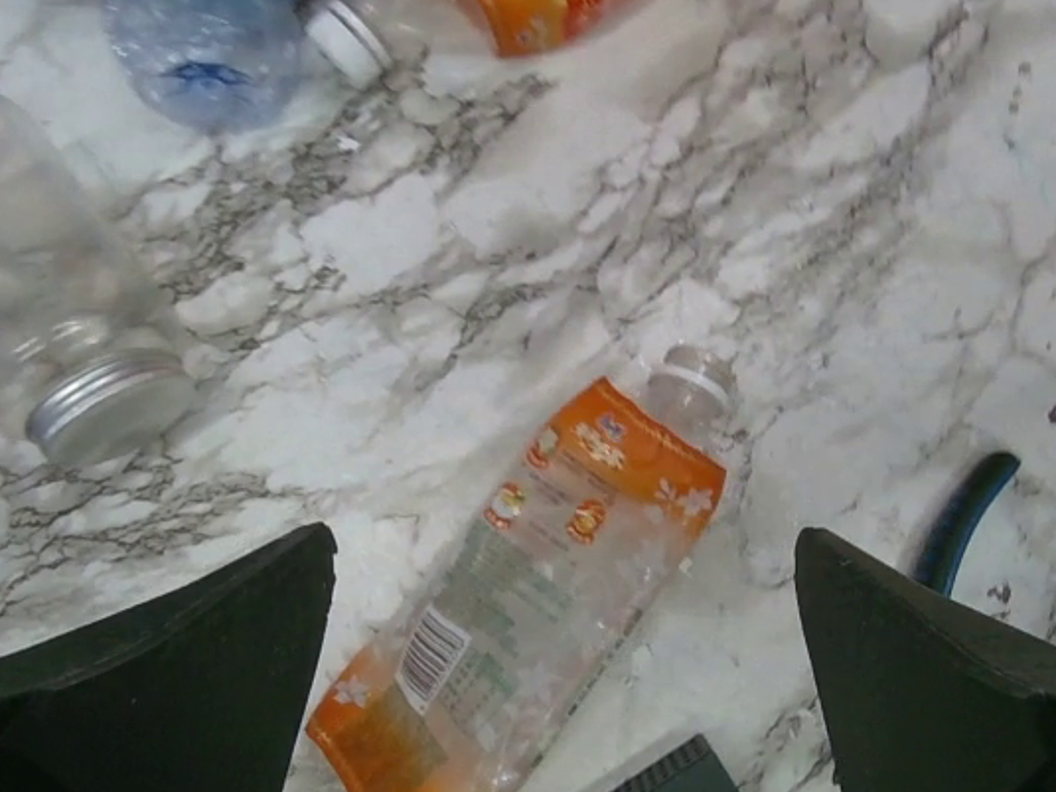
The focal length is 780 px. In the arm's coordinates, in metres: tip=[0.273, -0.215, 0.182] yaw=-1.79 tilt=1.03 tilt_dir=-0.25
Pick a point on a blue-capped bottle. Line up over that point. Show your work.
Blue-capped bottle: pixel (204, 34)
Where the gripper would land: (563, 555)
Error right in the image: about -0.135 m
Error up in the image: about 0.192 m
Image right, in the arm's axes = (cos(yaw), sin(yaw)) = (cos(-1.79), sin(-1.79)) = (-0.217, -0.976)
Image up, in the arm's axes = (-sin(yaw), cos(yaw)) = (0.976, -0.217)
Move = error right * image right + error up * image up = -0.135 * (-0.217, -0.976) + 0.192 * (0.976, -0.217) = (0.217, 0.090) m
New position = tip + move = (0.273, -0.215) + (0.217, 0.090) = (0.490, -0.125) m
Distance to move = sqrt(0.217^2 + 0.090^2) = 0.235 m
Lined up before moving (within 0.02 m)? 0.235 >= 0.02, so no
